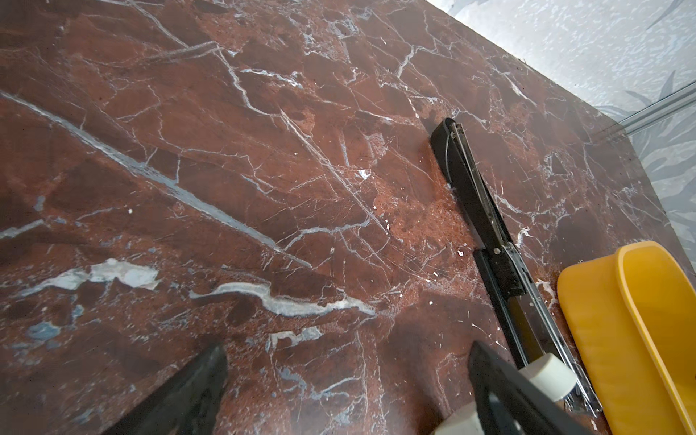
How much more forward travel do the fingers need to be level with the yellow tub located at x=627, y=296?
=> 10.2 cm
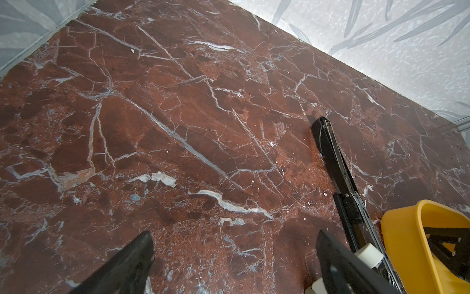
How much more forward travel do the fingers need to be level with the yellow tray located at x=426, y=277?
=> 5.9 cm
